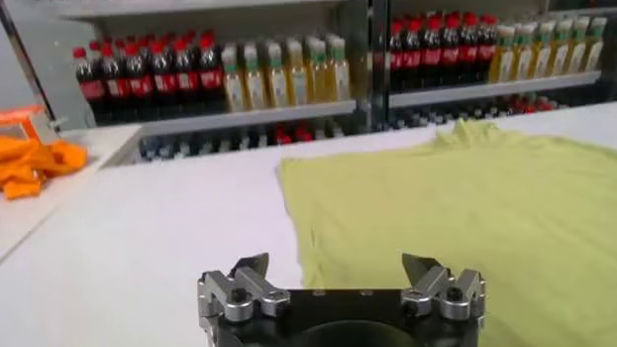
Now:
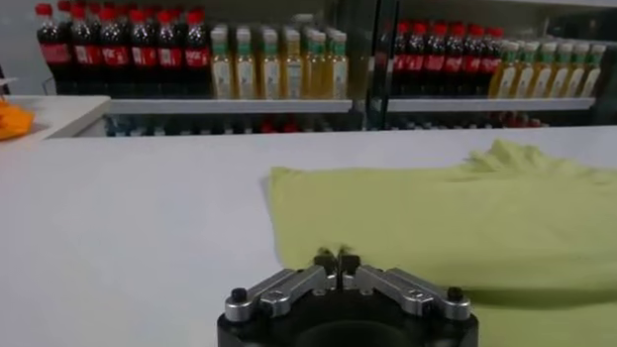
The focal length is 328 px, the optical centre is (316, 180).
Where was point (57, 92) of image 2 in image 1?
[97, 123]
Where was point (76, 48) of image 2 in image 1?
[108, 82]
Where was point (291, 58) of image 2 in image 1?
[296, 69]
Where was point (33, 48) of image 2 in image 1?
[73, 86]
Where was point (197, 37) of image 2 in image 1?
[209, 59]
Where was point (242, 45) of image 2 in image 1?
[250, 61]
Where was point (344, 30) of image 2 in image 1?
[343, 35]
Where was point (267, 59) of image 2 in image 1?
[274, 72]
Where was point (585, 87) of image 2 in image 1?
[589, 62]
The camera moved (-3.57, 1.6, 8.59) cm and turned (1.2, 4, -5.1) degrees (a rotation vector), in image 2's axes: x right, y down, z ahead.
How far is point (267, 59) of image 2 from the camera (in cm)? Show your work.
Match in image 1: (274, 72)
Lens distortion: small
Corrected for the turn = (274, 72) rotated by (-1.2, -4, 5.1) degrees = (260, 74)
Parallax in y = 74 − 59 = 15 px
Pixels from centre = 74 − 180 = -106 px
Depth = (focal length × move down − pixels from centre × move ahead) / parallax = (328 × 1.6 − (-106) × 8.59) / 15 = (524.8 − (-910.54)) / 15 = 1435.34 / 15 = 95.7 cm
